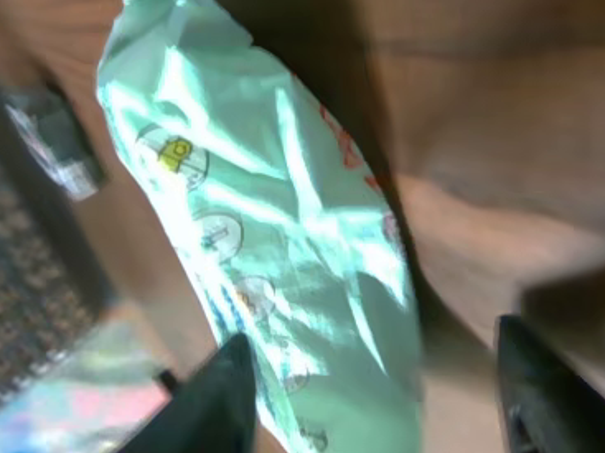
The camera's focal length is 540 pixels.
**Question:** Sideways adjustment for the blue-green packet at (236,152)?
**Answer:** Left: 0.9 inches

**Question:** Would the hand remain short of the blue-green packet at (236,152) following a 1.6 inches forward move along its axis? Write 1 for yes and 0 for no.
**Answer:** 0

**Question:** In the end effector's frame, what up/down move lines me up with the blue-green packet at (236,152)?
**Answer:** Up: 1.3 inches

